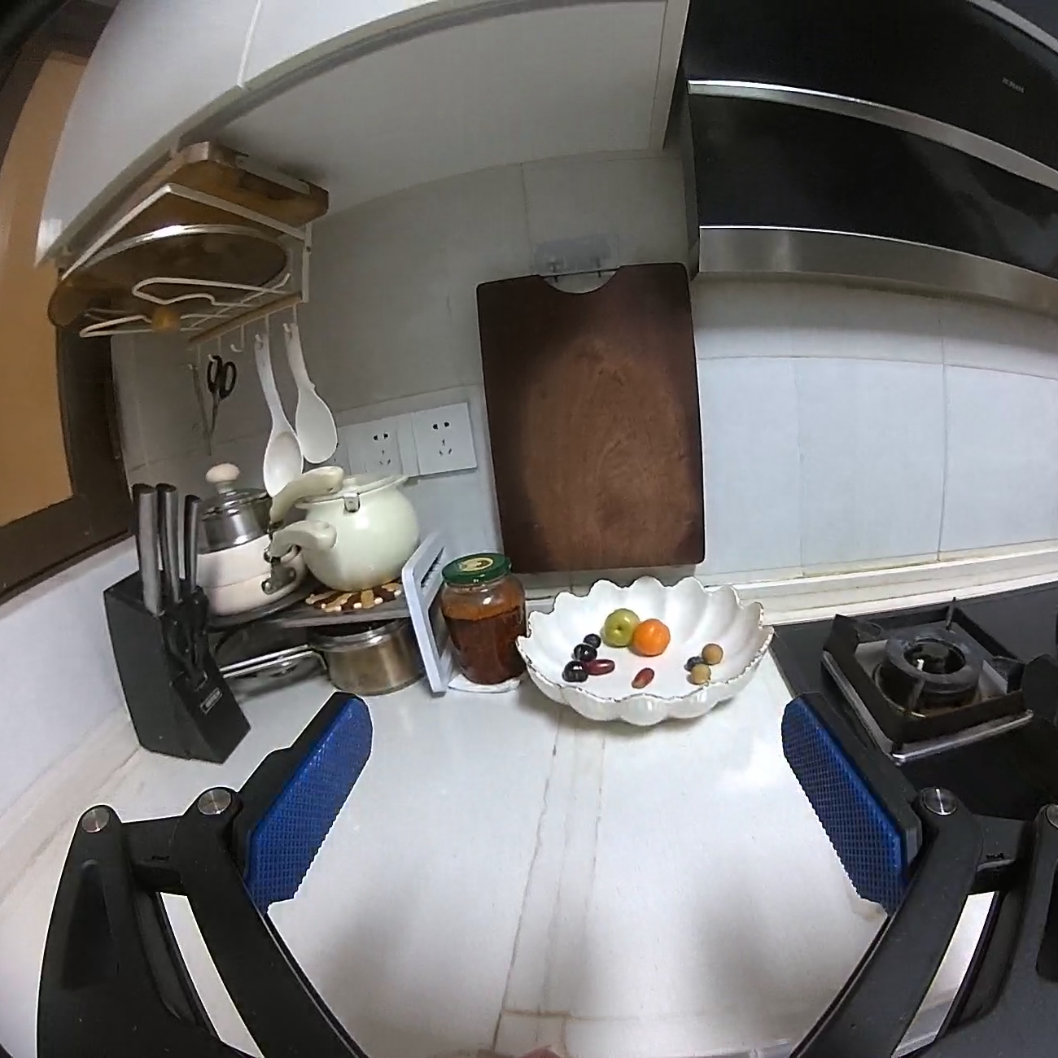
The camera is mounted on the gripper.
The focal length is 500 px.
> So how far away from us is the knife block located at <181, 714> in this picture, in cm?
41.5 centimetres
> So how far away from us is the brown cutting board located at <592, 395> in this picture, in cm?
59.5 centimetres
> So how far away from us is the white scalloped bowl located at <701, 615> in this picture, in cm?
63.7 centimetres
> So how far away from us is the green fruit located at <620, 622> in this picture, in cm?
61.9 centimetres
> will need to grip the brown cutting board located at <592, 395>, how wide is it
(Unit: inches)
10.4 inches
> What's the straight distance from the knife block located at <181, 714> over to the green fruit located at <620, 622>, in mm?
551 millimetres
